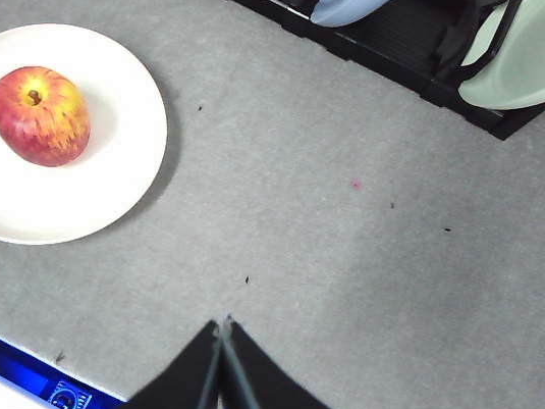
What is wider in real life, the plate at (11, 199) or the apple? plate
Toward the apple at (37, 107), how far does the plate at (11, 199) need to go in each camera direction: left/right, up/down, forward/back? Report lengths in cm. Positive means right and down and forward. (4.2, -6.3, -5.0)
